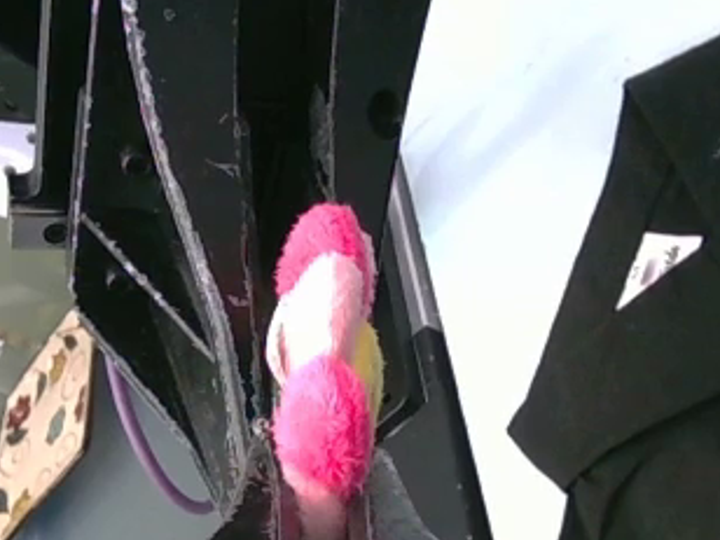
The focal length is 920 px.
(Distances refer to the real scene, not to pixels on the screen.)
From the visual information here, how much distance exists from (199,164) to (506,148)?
314 mm

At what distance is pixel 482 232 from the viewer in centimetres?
44.2

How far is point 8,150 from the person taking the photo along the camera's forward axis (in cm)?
41.0

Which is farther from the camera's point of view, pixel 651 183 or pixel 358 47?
pixel 651 183

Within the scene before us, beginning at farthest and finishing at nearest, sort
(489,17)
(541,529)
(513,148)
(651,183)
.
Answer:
(489,17) > (513,148) > (651,183) > (541,529)

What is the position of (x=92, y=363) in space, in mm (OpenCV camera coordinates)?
(-231, 81, 779)

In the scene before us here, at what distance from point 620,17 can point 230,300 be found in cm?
32.4

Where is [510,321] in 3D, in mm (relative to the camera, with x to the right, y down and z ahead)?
(65, 23, 399)

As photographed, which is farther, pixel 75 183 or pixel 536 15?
pixel 536 15

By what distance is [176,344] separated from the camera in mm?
187

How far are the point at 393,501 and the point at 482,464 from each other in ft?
0.893

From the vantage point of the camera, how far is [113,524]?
0.628m

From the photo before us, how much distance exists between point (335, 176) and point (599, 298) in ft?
0.688

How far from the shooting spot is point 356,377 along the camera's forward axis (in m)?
0.114

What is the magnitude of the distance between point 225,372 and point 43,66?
0.265 ft

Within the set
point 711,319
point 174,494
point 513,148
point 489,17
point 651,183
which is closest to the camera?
point 711,319

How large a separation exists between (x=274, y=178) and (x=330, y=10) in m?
0.037

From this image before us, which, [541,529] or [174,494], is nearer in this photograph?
[541,529]

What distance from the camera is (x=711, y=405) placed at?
0.293m

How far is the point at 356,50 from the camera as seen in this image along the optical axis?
17.2cm

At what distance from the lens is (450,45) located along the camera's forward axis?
54.5 centimetres

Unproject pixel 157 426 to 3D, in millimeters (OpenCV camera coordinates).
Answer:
(-142, 110, 632)

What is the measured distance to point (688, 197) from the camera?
0.341m
